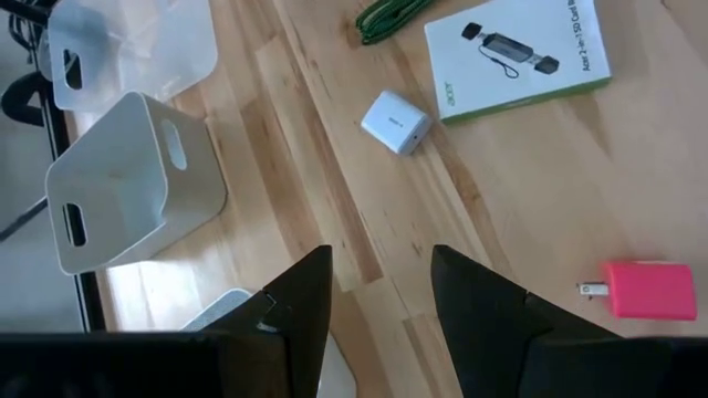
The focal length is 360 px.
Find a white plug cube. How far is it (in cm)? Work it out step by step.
Position in the image: (397, 119)
Edge pixels: (370, 105), (420, 140)
Size in the image = √((420 - 370)² + (140 - 105)²) = 61 px
Physical size ≈ 5.1 cm
Depth = focal length · physical size / size in the image = 360 · 5.1 / 61 = 30.1 cm
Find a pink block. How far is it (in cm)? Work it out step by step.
Position in the image: (649, 290)
Edge pixels: (637, 261), (637, 317)
Size in the image = 317 - 261 = 56 px
Physical size ≈ 3.4 cm
Depth = focal length · physical size / size in the image = 360 · 3.4 / 56 = 21.9 cm
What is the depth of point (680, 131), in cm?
23.3
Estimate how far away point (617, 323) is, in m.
0.242
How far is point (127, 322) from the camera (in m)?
0.460
